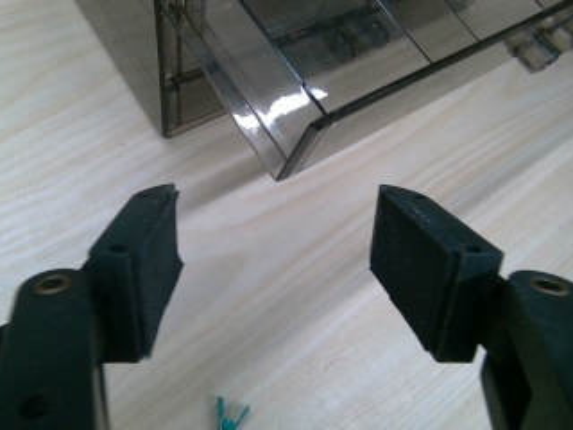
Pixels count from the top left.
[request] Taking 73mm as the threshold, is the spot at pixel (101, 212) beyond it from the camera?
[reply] yes
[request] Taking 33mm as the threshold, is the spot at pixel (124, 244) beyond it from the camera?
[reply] yes
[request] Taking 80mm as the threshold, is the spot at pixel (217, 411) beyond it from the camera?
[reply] yes
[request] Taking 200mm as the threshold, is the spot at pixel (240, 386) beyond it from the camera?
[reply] no
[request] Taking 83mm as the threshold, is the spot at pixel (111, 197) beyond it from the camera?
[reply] yes
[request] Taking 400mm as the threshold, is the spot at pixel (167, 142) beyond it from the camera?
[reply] no
